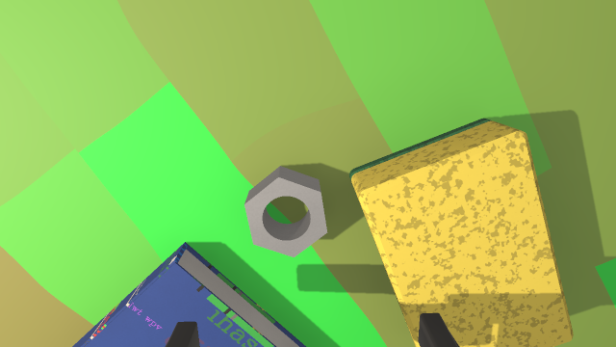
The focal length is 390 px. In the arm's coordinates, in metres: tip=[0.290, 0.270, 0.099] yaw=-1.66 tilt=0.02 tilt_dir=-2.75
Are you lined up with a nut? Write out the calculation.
Nut: at (280, 231)
Spot straight below the gripper: (306, 270)
Error right in the image ≈ -0.011 m
Error up in the image ≈ 0.025 m
Image right, in the arm's axes = (cos(yaw), sin(yaw)) = (cos(-1.66), sin(-1.66)) = (-0.089, -0.996)
Image up, in the arm's axes = (-sin(yaw), cos(yaw)) = (0.996, -0.089)
Move = error right × image right + error up × image up = -0.011 × (-0.089, -0.996) + 0.025 × (0.996, -0.089) = (0.026, 0.009) m
Goal = tip + move = (0.290, 0.270) + (0.026, 0.009) = (0.316, 0.279) m
Length of the move = √(0.026² + 0.009²) = 0.028 m
Lined up (within 0.02 m)? 0.028 ≥ 0.02, so no
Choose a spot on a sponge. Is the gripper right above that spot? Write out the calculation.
Sponge: at (468, 237)
Spot straight below the gripper: (306, 270)
Error right in the image ≈ 0.063 m
Error up in the image ≈ 0.031 m
Image right, in the arm's axes = (cos(yaw), sin(yaw)) = (cos(-1.66), sin(-1.66)) = (-0.089, -0.996)
Image up, in the arm's axes = (-sin(yaw), cos(yaw)) = (0.996, -0.089)
Move = error right × image right + error up × image up = 0.063 × (-0.089, -0.996) + 0.031 × (0.996, -0.089) = (0.025, -0.066) m
Goal = tip + move = (0.290, 0.270) + (0.025, -0.066) = (0.315, 0.204) m
Length of the move = √(0.025² + (-0.066)²) = 0.071 m
Lined up (within 0.02 m)? 0.071 ≥ 0.02, so no
